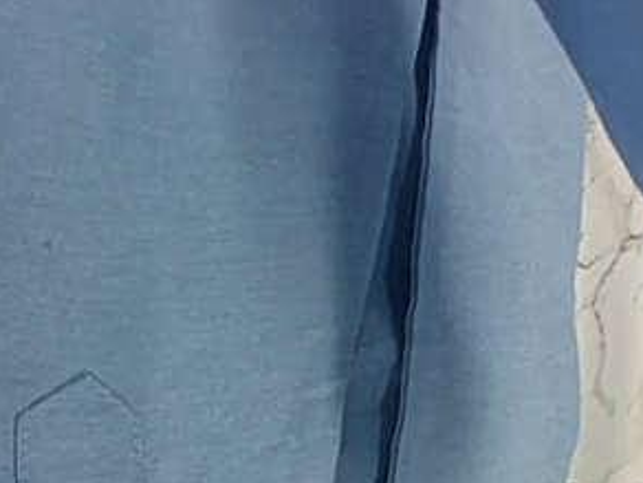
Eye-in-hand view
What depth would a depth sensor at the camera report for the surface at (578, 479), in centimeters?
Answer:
approximately 28.1 cm
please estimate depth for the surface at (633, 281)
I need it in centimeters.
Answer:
approximately 29.5 cm
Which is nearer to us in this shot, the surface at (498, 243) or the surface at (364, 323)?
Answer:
the surface at (364, 323)
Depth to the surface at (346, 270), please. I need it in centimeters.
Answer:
approximately 19.6 cm
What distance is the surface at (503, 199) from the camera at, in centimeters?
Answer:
approximately 23.7 cm
